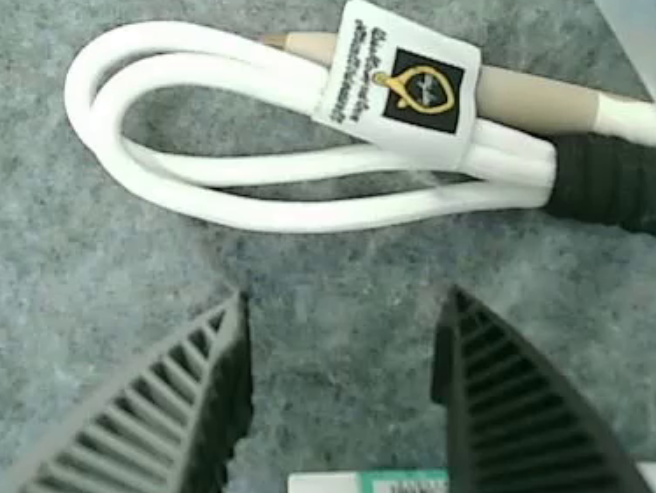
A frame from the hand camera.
depth at the point at (500, 357) (millimetres) ... 111
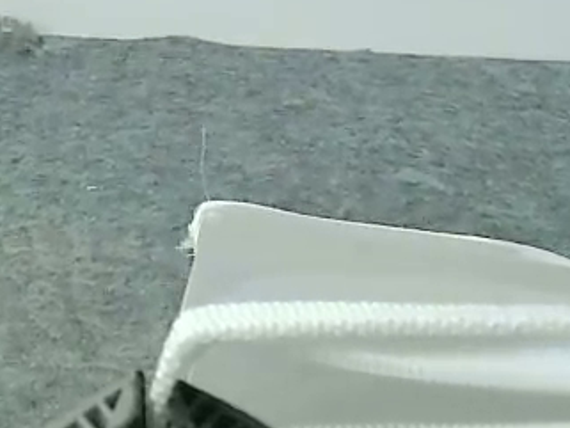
depth at the point at (459, 221) (millimetres) ... 405
